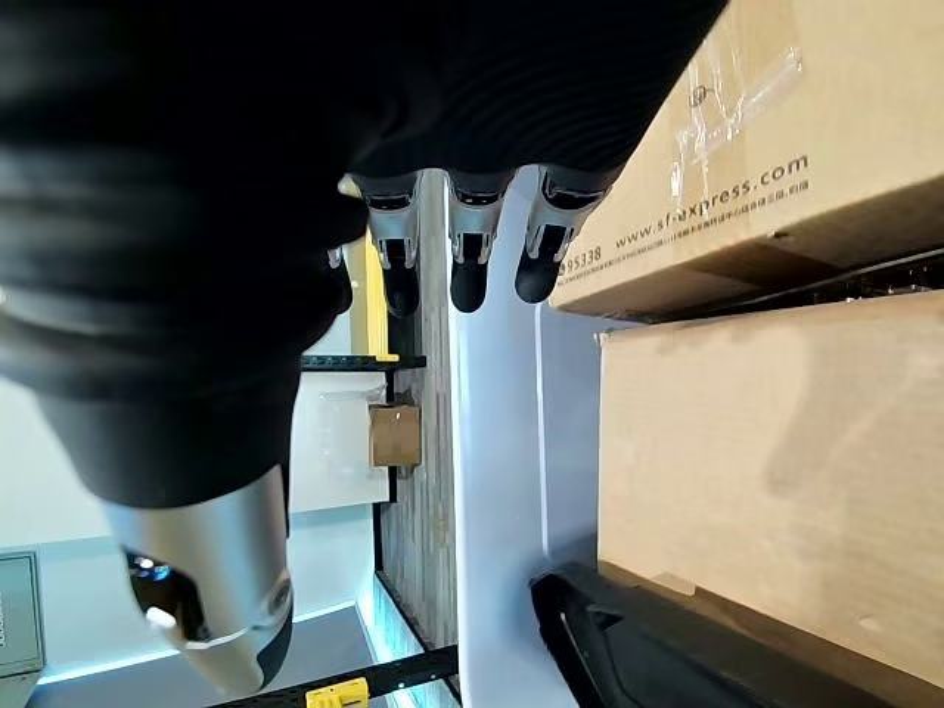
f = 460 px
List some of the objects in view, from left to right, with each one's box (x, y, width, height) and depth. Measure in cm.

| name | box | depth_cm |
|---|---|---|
| brown cardboard box | [552, 0, 392, 319] | 20.6 |
| brown cardboard box | [599, 292, 345, 394] | 25.0 |

